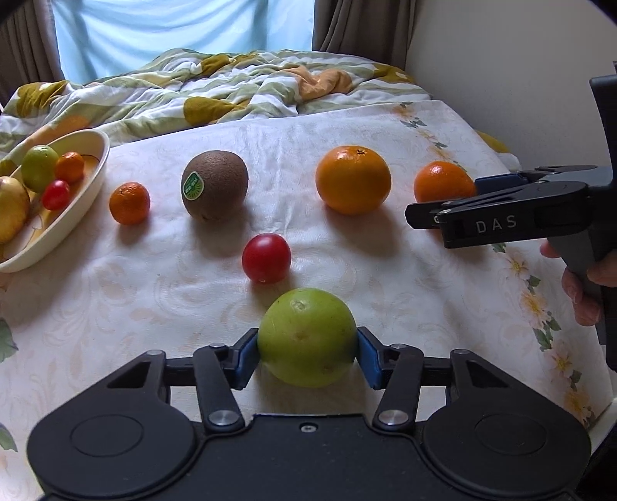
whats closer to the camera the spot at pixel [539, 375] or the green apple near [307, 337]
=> the green apple near [307, 337]
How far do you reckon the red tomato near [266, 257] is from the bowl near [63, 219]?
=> around 17 cm
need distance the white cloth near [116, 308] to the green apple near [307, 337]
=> around 14 cm
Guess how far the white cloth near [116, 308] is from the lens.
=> around 16 cm
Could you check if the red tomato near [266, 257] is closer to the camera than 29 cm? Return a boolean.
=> true
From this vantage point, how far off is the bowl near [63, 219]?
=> around 16 cm
